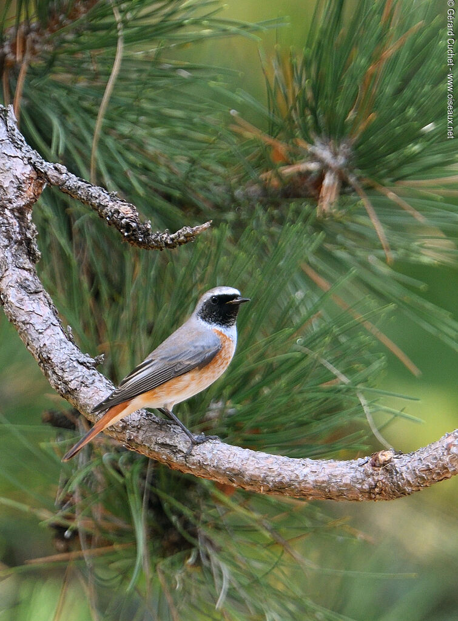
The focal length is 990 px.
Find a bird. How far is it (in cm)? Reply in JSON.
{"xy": [178, 366], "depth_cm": 55.3}
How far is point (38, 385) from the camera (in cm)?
65.9
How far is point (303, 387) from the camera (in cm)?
49.4
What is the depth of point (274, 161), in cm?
54.7
